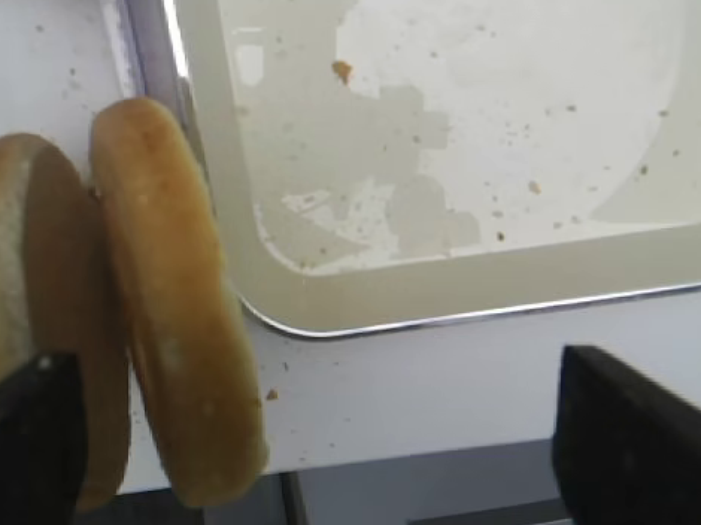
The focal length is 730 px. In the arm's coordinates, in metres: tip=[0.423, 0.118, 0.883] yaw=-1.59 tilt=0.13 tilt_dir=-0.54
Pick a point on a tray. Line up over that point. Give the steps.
Tray: pixel (464, 282)
Spot straight below the gripper: (294, 236)
Error right in the image ≈ 0.049 m
Error up in the image ≈ -0.012 m
Image right, in the arm's axes = (cos(yaw), sin(yaw)) = (cos(-1.59), sin(-1.59)) = (-0.019, -1.000)
Image up, in the arm's axes = (-sin(yaw), cos(yaw)) = (1.000, -0.019)
Move = error right · image right + error up · image up = 0.049 · (-0.019, -1.000) + (-0.012) · (1.000, -0.019) = (-0.013, -0.049) m
Goal = tip + move = (0.423, 0.118) + (-0.013, -0.049) = (0.410, 0.069) m
Distance to move = √((-0.013)² + (-0.049)²) = 0.051 m
Lined up before the move (within 0.02 m)? 0.051 ≥ 0.02, so no
